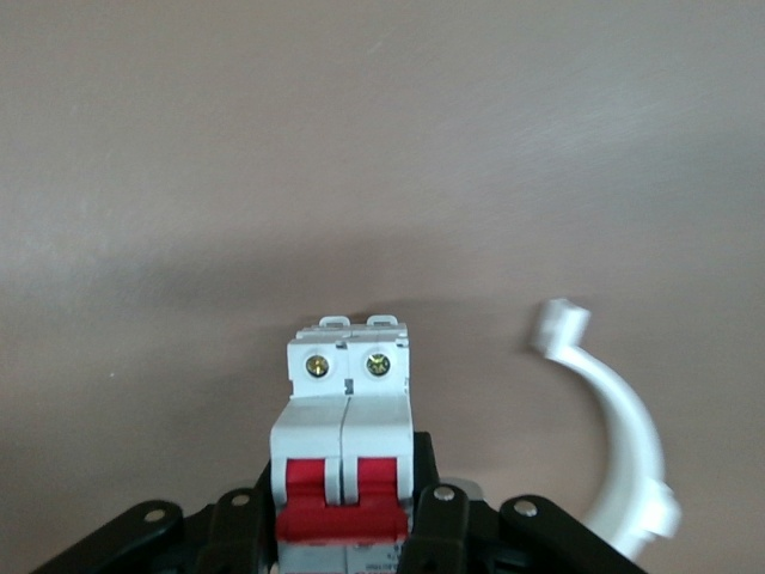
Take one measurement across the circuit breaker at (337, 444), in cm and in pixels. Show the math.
Actual size ≈ 3.7 cm
Edges: (269, 444), (412, 444)
Size in pixels = 412 - 269 = 143 px
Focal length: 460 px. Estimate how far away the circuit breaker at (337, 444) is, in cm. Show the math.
Distance = focal length · actual size / size in pixels = 460 · 3.7 / 143 = 11.9 cm
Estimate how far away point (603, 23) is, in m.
0.177
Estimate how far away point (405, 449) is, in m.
0.116
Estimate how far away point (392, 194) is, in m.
0.188
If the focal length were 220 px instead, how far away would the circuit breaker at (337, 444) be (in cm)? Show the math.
Distance = focal length · actual size / size in pixels = 220 · 3.7 / 143 = 5.7 cm
